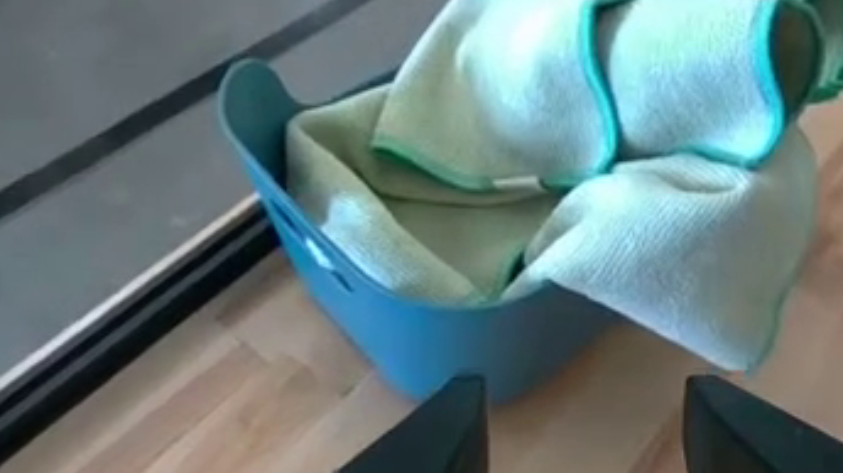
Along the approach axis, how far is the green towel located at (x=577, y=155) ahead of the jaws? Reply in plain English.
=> That'd be 10 inches.
